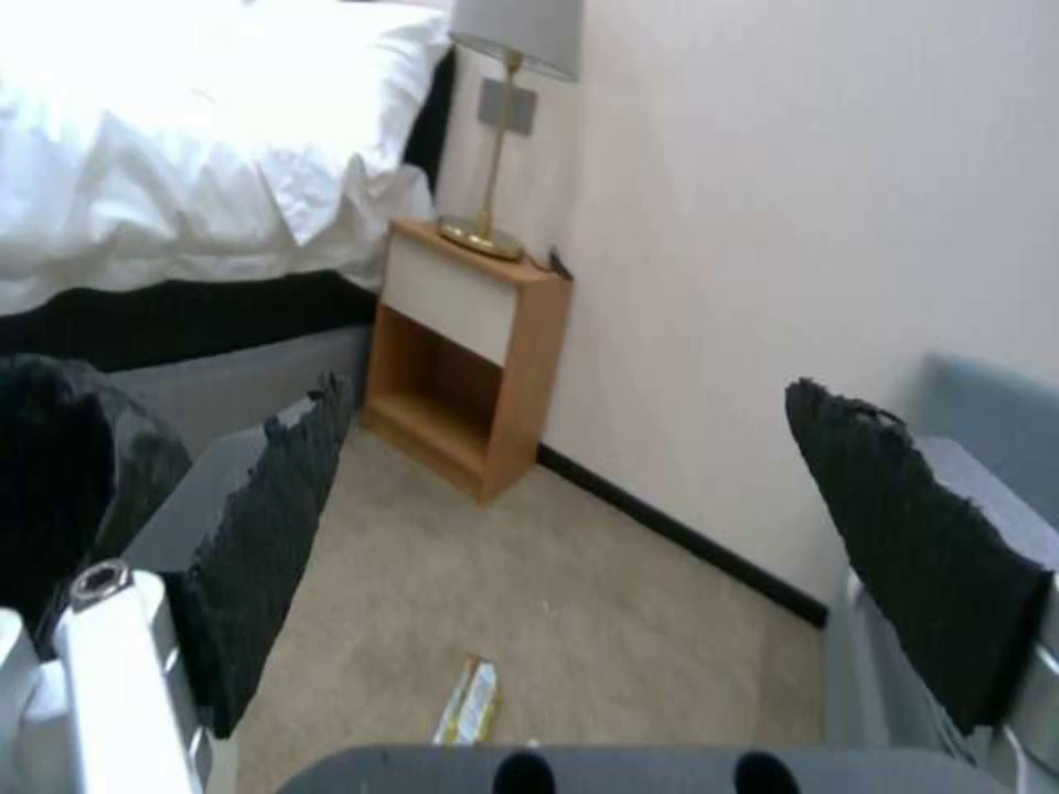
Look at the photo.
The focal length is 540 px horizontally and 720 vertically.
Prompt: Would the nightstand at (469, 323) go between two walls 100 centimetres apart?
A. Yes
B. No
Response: A

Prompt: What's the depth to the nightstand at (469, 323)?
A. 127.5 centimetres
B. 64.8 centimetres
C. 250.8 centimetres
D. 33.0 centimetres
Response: A

